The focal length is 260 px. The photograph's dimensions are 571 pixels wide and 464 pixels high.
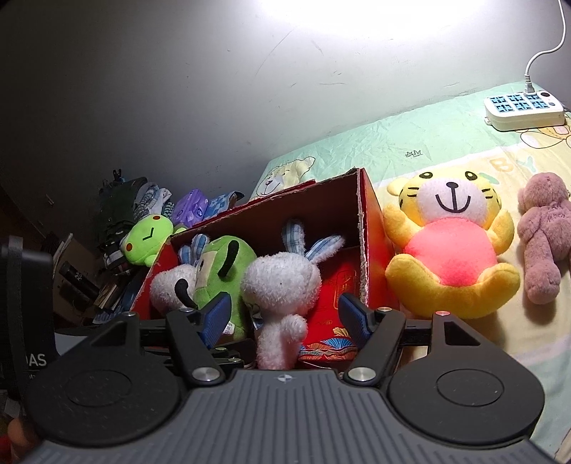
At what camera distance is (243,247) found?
29.3cm

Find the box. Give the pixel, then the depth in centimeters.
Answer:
[371,228], 19.4 centimeters

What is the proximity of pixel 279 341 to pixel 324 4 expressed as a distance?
61.0 cm

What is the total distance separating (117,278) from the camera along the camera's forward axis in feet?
2.484

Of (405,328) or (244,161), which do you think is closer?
(405,328)

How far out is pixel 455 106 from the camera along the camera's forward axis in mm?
444

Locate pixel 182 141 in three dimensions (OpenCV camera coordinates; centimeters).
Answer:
(-31.7, -27.7, 73.8)

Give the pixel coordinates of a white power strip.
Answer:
[523,109]

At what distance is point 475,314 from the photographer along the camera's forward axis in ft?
0.581

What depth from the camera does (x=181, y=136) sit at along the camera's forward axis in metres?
0.727

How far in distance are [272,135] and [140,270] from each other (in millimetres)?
510

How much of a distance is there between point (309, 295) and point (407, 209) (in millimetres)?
128

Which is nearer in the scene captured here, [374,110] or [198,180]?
[374,110]

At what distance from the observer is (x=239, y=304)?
0.261m

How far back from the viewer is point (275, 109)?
24.33 inches

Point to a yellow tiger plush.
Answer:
(450, 243)

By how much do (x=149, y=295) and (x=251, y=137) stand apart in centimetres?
51.7

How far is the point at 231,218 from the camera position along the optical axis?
1.028ft

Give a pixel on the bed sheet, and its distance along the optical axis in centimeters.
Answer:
(410, 143), 44.4 centimeters

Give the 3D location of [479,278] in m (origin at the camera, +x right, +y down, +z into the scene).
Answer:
(0.158, 0.038, 0.175)

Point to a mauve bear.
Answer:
[544, 232]

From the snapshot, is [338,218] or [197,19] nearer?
[338,218]
